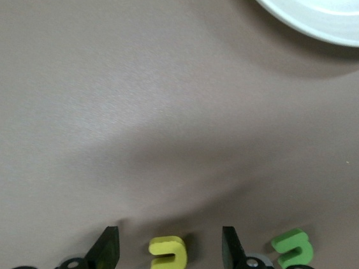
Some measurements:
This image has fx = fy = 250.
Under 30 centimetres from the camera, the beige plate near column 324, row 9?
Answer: Yes
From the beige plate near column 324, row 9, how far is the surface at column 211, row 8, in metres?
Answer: 0.075 metres
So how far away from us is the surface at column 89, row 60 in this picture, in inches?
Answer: 6.5 inches
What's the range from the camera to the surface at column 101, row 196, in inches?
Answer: 6.6 inches
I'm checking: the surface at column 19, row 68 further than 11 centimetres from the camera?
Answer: Yes
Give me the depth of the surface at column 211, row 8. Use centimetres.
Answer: 16.8 centimetres
